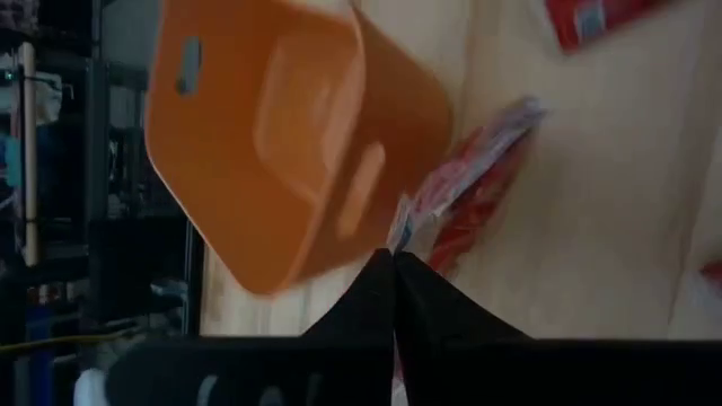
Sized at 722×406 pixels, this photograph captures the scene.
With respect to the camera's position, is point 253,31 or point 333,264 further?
point 253,31

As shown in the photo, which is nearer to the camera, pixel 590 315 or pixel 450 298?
pixel 450 298

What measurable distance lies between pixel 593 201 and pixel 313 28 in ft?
0.953

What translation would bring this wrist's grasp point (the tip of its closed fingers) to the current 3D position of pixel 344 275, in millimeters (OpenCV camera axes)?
(-29, 49, 249)

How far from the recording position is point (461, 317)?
0.216ft

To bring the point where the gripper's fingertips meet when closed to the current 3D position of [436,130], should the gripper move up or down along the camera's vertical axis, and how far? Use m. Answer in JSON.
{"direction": "up", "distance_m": 0.074}

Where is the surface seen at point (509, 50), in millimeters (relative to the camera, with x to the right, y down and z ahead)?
(102, -109, 253)

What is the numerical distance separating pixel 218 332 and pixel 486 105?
0.468 metres

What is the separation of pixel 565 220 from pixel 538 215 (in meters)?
0.017

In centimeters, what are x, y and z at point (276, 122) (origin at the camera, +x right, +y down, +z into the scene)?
(-9.9, -9.6, 41.7)

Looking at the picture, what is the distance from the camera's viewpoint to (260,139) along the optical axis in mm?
434

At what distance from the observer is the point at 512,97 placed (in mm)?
253

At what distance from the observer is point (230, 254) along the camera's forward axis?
278mm

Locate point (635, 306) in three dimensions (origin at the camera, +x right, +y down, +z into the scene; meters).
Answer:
(0.160, 0.059, 0.212)

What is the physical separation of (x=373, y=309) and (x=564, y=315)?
218 mm

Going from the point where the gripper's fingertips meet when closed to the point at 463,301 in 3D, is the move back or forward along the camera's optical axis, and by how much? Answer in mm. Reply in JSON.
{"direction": "back", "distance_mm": 37}

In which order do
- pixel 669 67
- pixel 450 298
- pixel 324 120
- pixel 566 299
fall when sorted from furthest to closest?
pixel 324 120 → pixel 566 299 → pixel 669 67 → pixel 450 298

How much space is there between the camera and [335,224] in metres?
0.219

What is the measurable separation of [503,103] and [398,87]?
9.1 cm

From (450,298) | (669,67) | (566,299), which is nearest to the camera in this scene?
(450,298)

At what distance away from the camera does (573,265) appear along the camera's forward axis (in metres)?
0.233

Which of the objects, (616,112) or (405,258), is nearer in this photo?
(405,258)

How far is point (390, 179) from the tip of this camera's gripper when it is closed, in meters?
0.131

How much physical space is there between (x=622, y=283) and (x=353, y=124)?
0.185m

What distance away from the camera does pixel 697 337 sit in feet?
0.640

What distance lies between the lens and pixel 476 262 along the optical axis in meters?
0.273

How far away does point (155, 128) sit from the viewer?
0.366m
